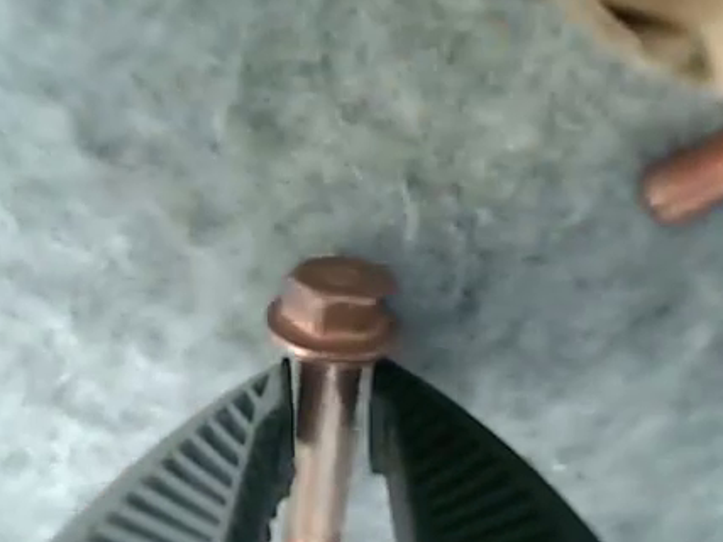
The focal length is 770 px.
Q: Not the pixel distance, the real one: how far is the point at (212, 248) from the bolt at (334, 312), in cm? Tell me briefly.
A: Approximately 3.1 cm.
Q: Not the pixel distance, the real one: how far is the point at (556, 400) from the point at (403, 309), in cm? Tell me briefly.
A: Approximately 3.5 cm.
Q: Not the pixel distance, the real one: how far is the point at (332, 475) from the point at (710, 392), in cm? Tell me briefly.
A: Approximately 7.2 cm.
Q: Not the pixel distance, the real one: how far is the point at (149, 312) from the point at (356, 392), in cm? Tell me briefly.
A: Approximately 4.2 cm.
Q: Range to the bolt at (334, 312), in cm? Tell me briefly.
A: Somewhere near 11.7 cm.
